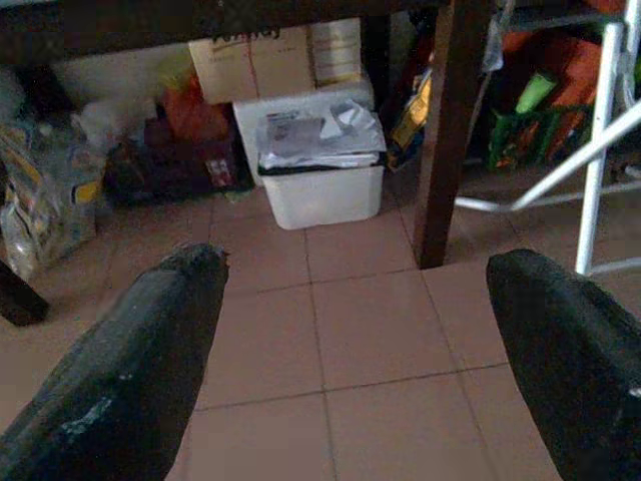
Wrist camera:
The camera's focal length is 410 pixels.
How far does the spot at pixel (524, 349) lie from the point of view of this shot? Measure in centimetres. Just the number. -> 8.5
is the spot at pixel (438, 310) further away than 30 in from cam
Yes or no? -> yes
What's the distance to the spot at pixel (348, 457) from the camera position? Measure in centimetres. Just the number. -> 76.7
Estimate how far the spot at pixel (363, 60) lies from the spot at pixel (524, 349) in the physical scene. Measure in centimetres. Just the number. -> 126.8
